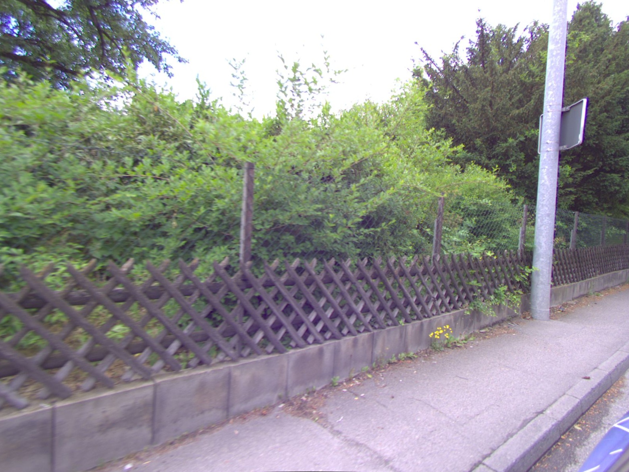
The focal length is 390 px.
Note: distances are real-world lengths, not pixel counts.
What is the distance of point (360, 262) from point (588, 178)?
9.05m

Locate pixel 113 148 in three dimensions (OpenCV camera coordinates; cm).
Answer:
(-215, -90, 414)

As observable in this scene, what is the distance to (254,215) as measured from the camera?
3.42m

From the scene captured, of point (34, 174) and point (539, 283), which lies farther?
point (539, 283)

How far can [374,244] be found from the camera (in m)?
4.73

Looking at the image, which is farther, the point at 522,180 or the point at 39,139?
the point at 522,180

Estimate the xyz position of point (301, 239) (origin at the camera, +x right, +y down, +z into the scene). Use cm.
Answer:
(-13, 3, 375)

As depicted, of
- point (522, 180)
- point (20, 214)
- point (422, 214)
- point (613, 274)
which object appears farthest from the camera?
point (613, 274)

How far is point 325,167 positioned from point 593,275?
786cm

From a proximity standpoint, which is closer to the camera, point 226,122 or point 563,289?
point 226,122

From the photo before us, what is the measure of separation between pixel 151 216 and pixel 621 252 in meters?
11.8

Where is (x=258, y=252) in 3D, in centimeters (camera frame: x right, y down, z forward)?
(-54, 15, 370)

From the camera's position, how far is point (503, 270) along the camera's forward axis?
6307 mm

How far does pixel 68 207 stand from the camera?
310 cm

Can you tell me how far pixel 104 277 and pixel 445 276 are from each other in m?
3.68

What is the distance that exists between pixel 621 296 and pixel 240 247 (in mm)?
8902

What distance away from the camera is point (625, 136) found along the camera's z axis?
8957 mm

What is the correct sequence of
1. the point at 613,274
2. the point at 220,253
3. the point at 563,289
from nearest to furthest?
the point at 220,253
the point at 563,289
the point at 613,274

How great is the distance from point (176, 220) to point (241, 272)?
2.22ft

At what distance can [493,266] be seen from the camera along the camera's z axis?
5.69 m

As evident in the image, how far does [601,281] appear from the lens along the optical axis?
8853 millimetres

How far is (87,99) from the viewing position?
2969mm

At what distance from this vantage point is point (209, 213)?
129 inches
